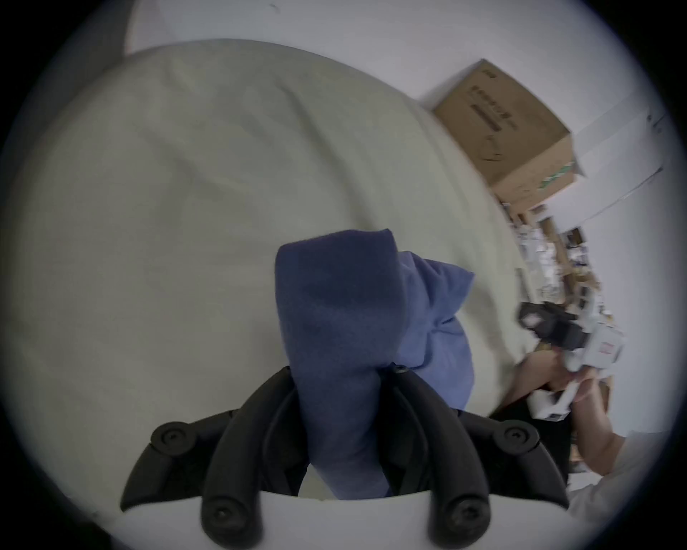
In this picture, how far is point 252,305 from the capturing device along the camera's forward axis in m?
0.145

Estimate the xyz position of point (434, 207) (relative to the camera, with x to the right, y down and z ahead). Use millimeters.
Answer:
(159, -119, 322)

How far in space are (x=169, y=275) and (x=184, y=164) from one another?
123mm

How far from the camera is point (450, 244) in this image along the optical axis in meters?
0.301

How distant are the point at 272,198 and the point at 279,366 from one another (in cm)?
15.2

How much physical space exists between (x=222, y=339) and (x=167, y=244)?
0.299 ft

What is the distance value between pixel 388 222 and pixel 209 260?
20.2 cm

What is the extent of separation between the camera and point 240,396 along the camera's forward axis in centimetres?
11.8

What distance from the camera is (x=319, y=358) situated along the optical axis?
79 millimetres

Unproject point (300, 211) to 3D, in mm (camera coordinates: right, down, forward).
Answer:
(-43, -64, 192)

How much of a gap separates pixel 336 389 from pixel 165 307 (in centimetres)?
13.6

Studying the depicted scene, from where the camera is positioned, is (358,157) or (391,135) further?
(391,135)

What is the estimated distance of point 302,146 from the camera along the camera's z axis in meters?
0.228

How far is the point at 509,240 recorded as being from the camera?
0.543 metres

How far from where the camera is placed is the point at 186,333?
0.115m

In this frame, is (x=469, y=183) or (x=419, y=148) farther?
(x=469, y=183)

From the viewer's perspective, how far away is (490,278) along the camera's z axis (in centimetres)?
34.1

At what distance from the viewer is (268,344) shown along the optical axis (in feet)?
0.461

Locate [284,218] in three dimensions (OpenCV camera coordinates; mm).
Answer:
(-56, -54, 182)

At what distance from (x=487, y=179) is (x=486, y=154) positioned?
0.122m

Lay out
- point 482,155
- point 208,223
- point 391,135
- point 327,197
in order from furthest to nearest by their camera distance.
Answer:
point 482,155, point 391,135, point 327,197, point 208,223

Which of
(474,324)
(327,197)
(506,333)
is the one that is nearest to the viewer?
(327,197)

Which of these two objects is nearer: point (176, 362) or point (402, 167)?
point (176, 362)
